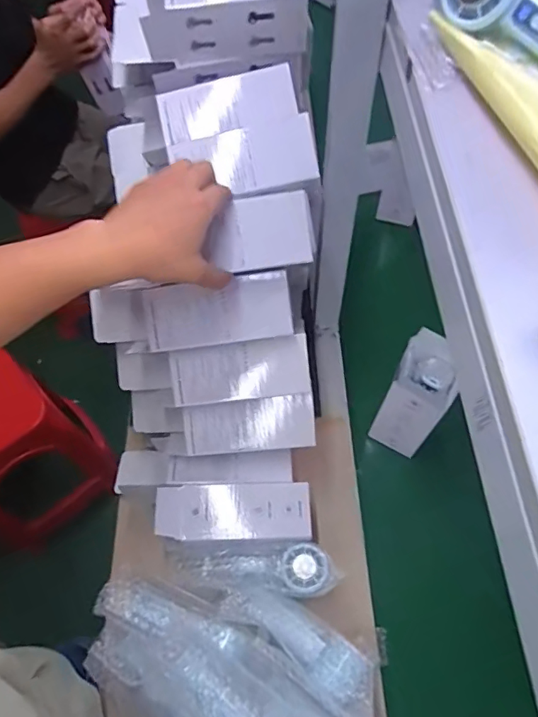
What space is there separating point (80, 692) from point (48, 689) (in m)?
0.071

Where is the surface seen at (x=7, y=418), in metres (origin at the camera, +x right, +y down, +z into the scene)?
(-0.620, 0.147, 1.158)

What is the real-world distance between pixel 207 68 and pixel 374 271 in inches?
21.16

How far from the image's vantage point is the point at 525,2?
361 mm

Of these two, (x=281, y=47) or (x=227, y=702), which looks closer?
(x=227, y=702)

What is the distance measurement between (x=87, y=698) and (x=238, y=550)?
0.791 ft

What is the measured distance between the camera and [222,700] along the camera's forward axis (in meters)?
0.463

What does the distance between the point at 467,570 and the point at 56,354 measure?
159.1cm

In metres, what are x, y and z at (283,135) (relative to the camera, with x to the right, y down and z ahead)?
(0.016, -0.246, 0.575)

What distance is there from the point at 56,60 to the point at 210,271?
3.123 ft

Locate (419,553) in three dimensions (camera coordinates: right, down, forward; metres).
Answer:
(0.224, 0.294, 0.716)

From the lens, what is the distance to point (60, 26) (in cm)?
110.7

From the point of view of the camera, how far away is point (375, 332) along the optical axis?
1090 millimetres

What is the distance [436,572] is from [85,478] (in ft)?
3.369

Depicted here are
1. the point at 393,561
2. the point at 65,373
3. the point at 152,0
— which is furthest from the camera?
the point at 65,373

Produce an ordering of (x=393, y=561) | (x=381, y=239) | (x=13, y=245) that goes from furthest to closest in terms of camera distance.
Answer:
(x=381, y=239) > (x=393, y=561) > (x=13, y=245)

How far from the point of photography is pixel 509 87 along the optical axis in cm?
32.5

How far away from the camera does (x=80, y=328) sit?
1815 millimetres

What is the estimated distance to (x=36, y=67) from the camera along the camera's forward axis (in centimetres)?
115.5

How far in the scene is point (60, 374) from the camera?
1821mm

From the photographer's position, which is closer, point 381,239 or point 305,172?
point 305,172

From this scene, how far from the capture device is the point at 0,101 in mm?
1178
